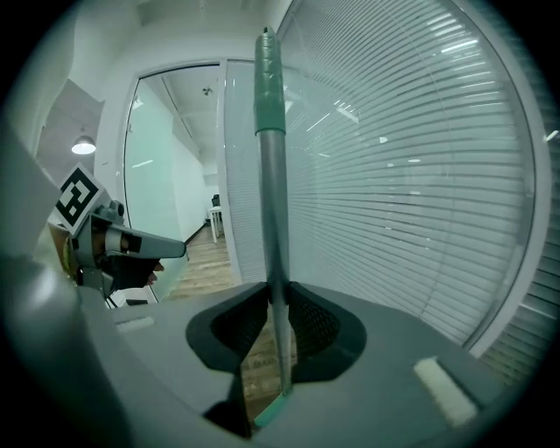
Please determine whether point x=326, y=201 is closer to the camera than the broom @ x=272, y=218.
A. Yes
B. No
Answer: B
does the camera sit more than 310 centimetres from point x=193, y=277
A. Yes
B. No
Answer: B
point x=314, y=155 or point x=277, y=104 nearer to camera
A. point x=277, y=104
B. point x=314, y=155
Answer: A
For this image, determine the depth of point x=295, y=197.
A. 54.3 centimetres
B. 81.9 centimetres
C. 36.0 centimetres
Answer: B
